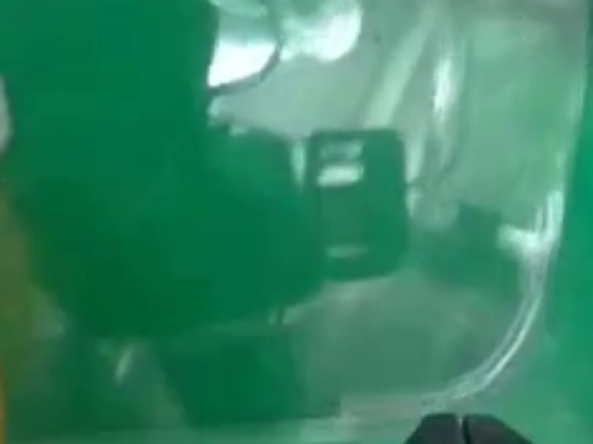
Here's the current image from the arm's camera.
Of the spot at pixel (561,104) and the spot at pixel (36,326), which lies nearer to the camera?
In the depth comparison of the spot at pixel (561,104) and the spot at pixel (36,326), the closer one is the spot at pixel (36,326).
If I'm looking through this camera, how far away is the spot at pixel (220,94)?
Relative to the camera, the spot at pixel (220,94) sits at a depth of 164 mm.
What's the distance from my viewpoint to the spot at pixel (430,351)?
From where the picture was taken, the spot at pixel (430,351) is about 168 mm away.
